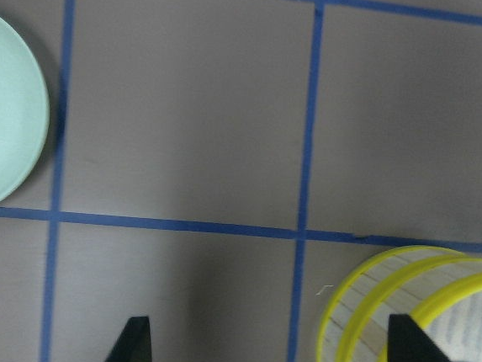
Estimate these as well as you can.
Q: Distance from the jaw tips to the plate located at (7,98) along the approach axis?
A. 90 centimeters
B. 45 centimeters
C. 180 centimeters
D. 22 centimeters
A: D
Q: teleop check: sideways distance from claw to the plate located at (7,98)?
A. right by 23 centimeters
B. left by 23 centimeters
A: B
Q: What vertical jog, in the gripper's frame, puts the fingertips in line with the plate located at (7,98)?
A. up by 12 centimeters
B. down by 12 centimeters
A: A
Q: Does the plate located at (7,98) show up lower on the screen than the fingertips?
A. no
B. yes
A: A
